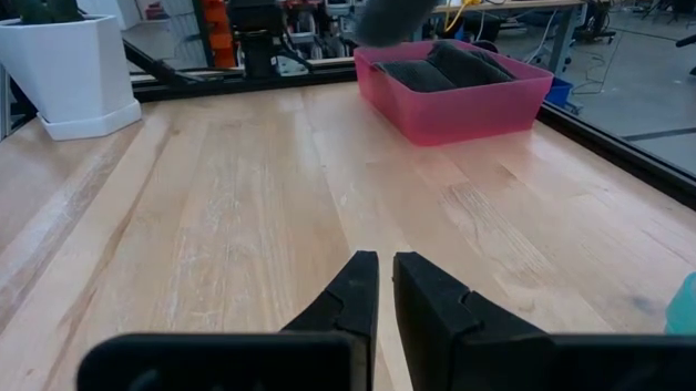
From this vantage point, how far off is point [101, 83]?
45.9 cm
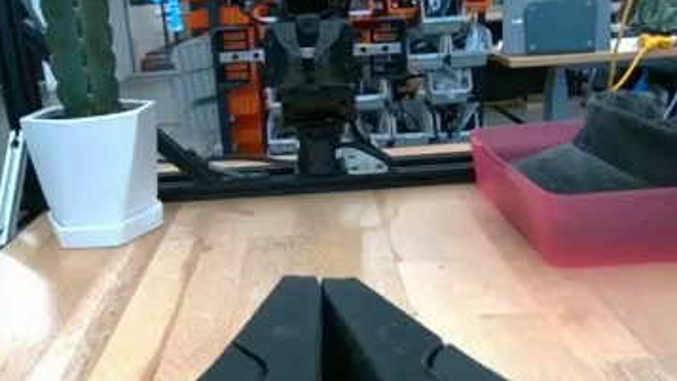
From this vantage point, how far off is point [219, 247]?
61.6 cm
